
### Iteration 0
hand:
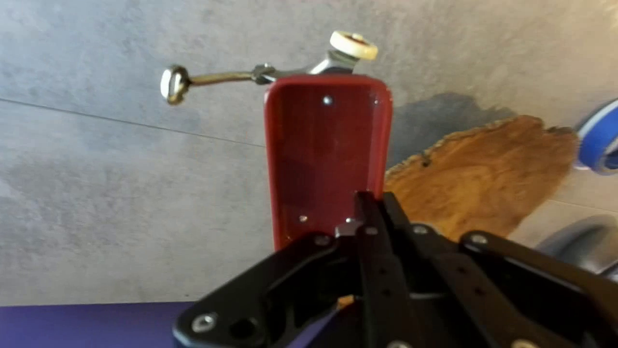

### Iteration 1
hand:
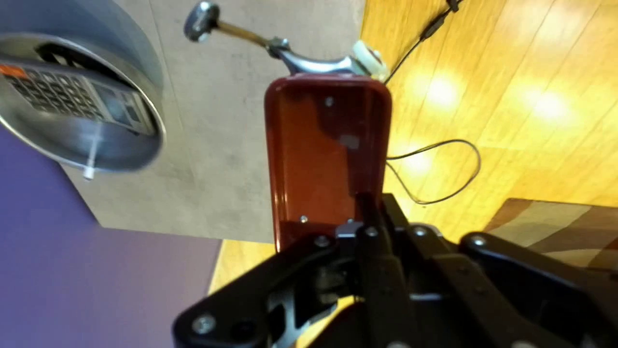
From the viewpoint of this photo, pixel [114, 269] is 82.3 cm away.
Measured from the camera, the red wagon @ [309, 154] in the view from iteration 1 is 17.0 cm away.
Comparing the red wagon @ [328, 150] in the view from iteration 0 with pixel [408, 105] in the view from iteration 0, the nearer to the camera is the red wagon @ [328, 150] in the view from iteration 0.
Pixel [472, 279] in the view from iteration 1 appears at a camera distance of 9.4 cm.
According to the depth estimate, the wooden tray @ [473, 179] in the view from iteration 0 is 39.2 cm from the camera.
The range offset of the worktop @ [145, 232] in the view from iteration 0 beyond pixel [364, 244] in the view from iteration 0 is 20.5 cm.
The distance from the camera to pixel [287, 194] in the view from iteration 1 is 18.1 cm.
